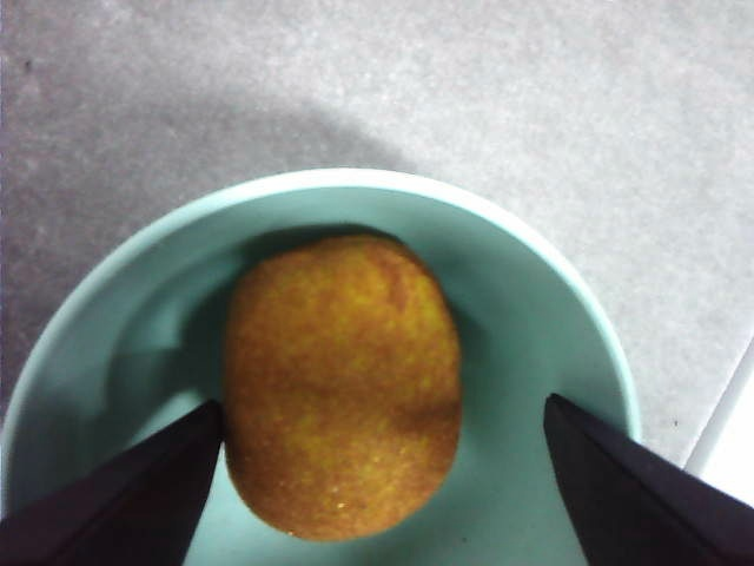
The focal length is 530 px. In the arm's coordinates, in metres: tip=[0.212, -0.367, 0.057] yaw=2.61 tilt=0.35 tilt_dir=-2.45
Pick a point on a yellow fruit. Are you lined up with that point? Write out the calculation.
Yellow fruit: pixel (344, 353)
Where the gripper would land: (390, 412)
Error right in the picture ≈ -0.010 m
Error up in the picture ≈ 0.016 m
Picture right, in the arm's axes = (cos(yaw), sin(yaw)) = (cos(2.61), sin(2.61)) = (-0.862, 0.507)
Picture up, in the arm's axes = (-sin(yaw), cos(yaw)) = (-0.507, -0.862)
Move = error right × picture right + error up × picture up = -0.010 × (-0.862, 0.507) + 0.016 × (-0.507, -0.862) = (0.001, -0.019) m
Goal = tip + move = (0.212, -0.367) + (0.001, -0.019) = (0.213, -0.386) m
Distance to move = √(0.001² + (-0.019)²) = 0.019 m
Lined up (within 0.02 m)? 0.019 < 0.02, so yes
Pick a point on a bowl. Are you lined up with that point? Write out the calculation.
Bowl: pixel (126, 356)
Where the gripper would land: (390, 412)
Error right in the picture ≈ -0.057 m
Error up in the picture ≈ 0.014 m
Picture right, in the arm's axes = (cos(yaw), sin(yaw)) = (cos(2.61), sin(2.61)) = (-0.862, 0.507)
Picture up, in the arm's axes = (-sin(yaw), cos(yaw)) = (-0.507, -0.862)
Move = error right × picture right + error up × picture up = -0.057 × (-0.862, 0.507) + 0.014 × (-0.507, -0.862) = (0.042, -0.041) m
Goal = tip + move = (0.212, -0.367) + (0.042, -0.041) = (0.254, -0.408) m
Distance to move = √(0.042² + (-0.041)²) = 0.059 m
Lined up (within 0.02 m)? 0.059 ≥ 0.02, so no
